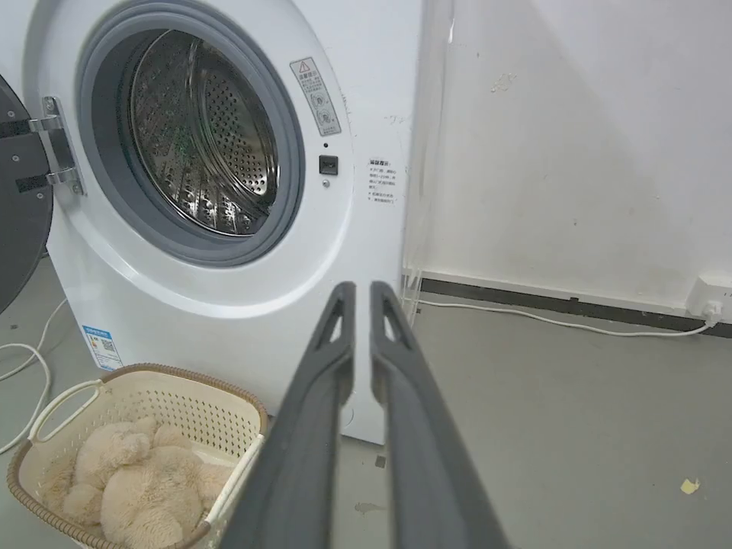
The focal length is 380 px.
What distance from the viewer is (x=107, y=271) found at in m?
0.59

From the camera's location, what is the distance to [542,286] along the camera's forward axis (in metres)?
0.98

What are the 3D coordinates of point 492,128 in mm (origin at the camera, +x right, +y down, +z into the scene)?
(281, -327, 839)

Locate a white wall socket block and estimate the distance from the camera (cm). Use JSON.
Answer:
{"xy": [716, 293], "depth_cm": 85.3}

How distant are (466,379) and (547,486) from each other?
247 mm

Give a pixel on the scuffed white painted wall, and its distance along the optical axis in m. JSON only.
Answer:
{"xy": [630, 137], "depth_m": 0.781}

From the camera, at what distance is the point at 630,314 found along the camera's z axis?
0.95 m

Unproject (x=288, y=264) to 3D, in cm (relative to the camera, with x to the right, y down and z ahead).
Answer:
(-10.6, -1.4, 51.2)

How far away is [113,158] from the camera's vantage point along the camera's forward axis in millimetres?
531

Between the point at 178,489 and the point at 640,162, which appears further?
the point at 640,162

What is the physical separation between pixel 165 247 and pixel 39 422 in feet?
0.94

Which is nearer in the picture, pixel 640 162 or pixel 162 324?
pixel 162 324

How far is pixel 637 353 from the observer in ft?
2.87

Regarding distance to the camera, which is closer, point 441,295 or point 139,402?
point 139,402

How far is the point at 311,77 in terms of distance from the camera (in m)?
0.39

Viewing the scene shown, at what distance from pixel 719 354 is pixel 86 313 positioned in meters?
1.36

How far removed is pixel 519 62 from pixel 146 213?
0.77 metres

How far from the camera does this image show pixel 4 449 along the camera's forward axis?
1.985 feet

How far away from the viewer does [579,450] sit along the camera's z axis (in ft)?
2.17
